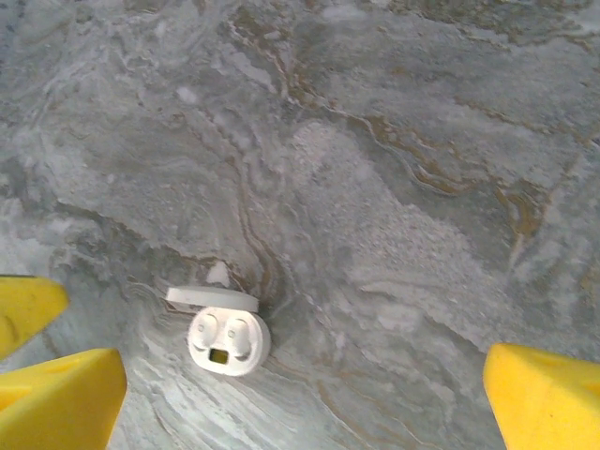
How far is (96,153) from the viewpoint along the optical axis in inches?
15.26

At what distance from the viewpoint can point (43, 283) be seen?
9.55 inches

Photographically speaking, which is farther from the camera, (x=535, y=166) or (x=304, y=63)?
(x=304, y=63)

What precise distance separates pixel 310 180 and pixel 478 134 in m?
0.108

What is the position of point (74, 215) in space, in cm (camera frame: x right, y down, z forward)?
(-23.5, -1.1, 37.7)

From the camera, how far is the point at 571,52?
19.8cm

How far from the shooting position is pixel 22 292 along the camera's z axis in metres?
0.236

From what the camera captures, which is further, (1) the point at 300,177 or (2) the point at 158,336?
(2) the point at 158,336

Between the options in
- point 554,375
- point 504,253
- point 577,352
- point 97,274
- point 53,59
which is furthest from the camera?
point 53,59

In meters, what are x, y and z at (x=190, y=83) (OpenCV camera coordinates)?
(-0.104, -0.133, 0.343)

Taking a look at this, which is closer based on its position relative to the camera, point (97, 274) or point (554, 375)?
point (554, 375)

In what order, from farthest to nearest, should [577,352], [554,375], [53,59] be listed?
[53,59]
[577,352]
[554,375]

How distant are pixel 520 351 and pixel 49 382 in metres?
0.102

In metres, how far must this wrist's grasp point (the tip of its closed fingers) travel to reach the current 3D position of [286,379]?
0.146

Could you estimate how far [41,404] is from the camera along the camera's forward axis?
0.217ft

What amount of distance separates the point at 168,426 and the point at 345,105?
0.850 feet

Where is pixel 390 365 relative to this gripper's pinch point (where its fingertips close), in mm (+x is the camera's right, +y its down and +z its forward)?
(48, 41, 107)

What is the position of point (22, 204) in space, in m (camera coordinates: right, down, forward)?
(-0.334, -0.025, 0.433)

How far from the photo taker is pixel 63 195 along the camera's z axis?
1.302 feet

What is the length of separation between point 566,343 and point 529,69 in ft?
0.486

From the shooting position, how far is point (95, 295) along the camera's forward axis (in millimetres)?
329

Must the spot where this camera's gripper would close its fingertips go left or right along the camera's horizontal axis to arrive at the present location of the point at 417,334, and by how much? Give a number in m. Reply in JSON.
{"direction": "right", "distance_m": 0.062}

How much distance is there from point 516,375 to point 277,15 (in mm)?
323

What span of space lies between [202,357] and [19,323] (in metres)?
0.124

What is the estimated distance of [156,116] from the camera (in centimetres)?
35.5

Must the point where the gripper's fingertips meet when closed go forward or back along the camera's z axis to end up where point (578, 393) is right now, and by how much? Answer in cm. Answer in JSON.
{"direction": "back", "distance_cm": 2.8}

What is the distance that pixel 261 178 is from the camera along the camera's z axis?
27.5 centimetres
